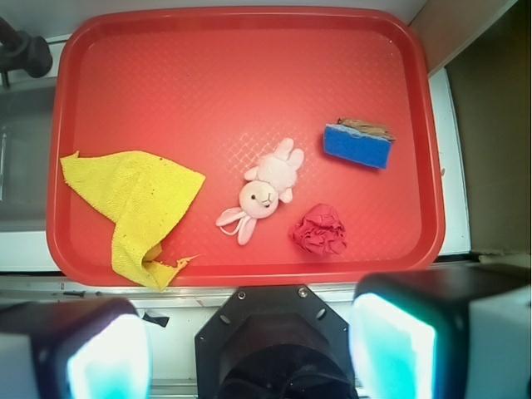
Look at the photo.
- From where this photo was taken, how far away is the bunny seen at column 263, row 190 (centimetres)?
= 25.1
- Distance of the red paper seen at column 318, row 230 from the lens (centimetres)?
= 25.5
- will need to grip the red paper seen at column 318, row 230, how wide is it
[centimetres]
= 4.7
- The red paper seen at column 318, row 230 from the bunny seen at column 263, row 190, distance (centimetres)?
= 6.3
